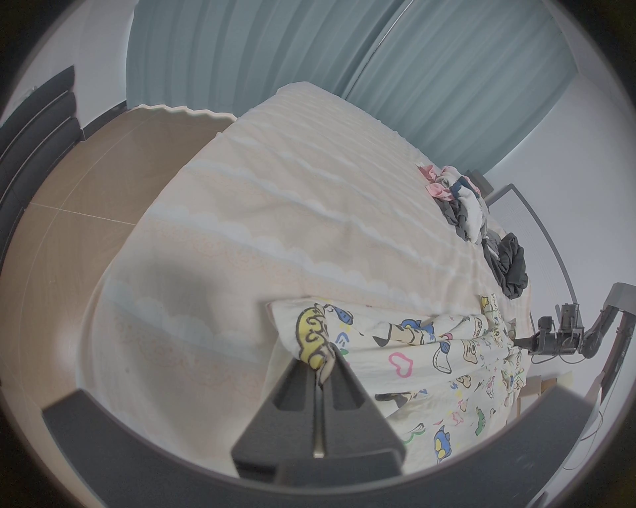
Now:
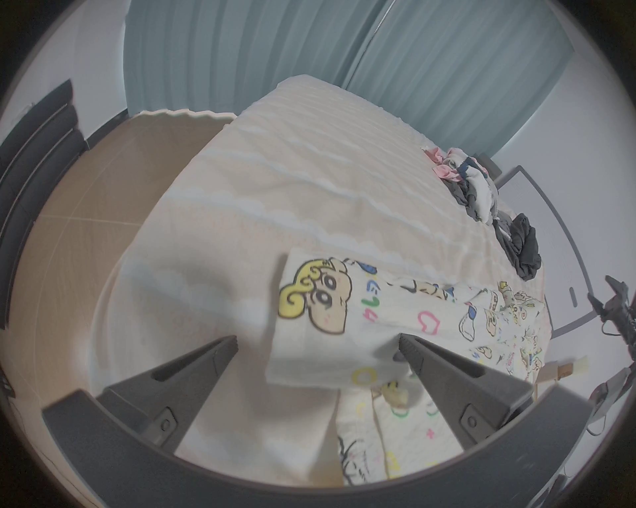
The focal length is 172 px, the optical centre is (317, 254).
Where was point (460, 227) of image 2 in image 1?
[449, 248]
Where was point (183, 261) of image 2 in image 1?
[165, 290]
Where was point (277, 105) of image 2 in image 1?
[274, 114]
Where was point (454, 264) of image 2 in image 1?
[440, 290]
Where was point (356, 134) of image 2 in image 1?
[352, 149]
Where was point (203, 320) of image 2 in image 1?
[185, 352]
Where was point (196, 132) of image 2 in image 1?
[193, 130]
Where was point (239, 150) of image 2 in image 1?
[229, 164]
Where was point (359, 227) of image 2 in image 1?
[346, 255]
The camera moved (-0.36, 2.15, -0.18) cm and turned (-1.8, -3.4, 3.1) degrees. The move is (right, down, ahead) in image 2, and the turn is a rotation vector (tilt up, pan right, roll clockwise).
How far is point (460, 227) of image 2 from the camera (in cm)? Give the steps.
Match in image 1: (449, 248)
Lens distortion: too large to triangulate
Depth by eye ~ 30.0 cm
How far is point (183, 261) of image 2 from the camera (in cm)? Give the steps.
Match in image 1: (165, 290)
Lens distortion: too large to triangulate
Depth by eye ~ 9.9 cm
